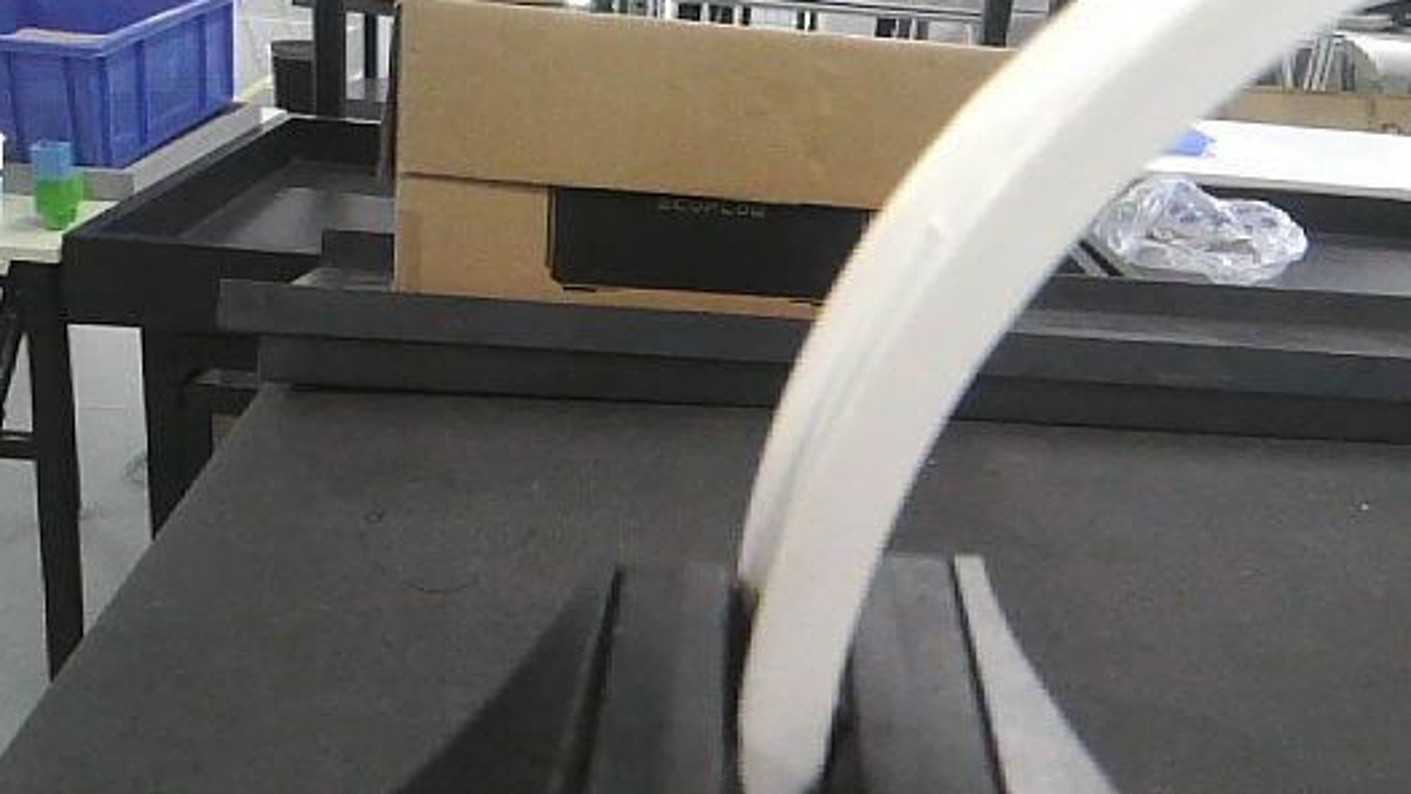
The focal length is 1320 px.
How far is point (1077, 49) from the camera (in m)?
0.082
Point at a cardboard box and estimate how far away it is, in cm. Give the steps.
Pixel: (637, 162)
Endpoints: (681, 306), (706, 25)
Span in the image = √((706 − 681)² + (306 − 25)²) = 282 px
Real span ≈ 20.9 cm
Distance = focal length × real span ÷ span in the image = 1320 × 20.9 ÷ 282 = 97.8 cm
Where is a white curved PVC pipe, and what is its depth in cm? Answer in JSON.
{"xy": [1173, 33], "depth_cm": 7.8}
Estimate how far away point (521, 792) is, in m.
0.076
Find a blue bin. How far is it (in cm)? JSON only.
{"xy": [105, 63], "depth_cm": 142.5}
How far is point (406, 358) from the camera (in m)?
0.964
